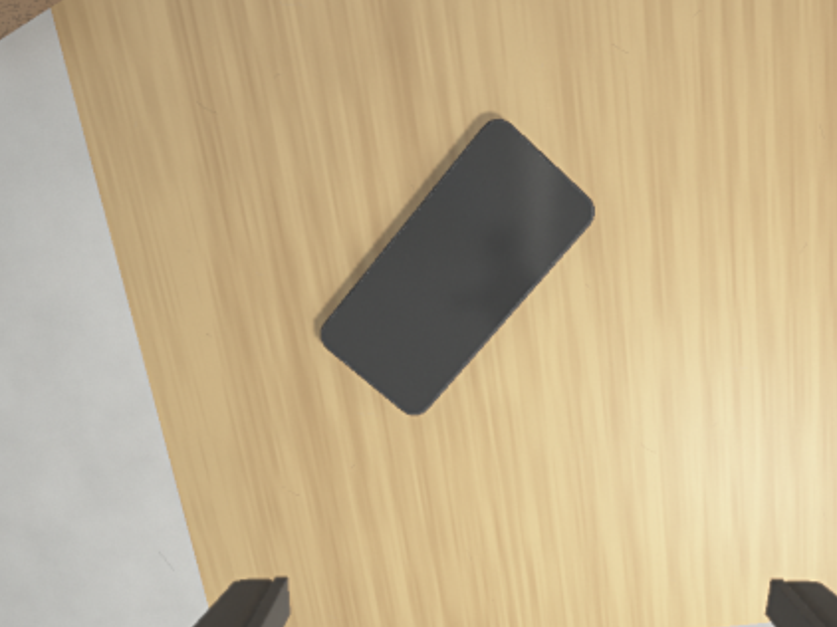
the phone lateral position vs fingertips - 1.5cm to the left
the point at 760,58 lateral side relative to the gripper - Right
gripper line to the phone, vertical (wrist cam) - 3.2cm up
fingertips to the point at 832,308 - 18.2cm to the right, 1.1cm up and 23.7cm forward
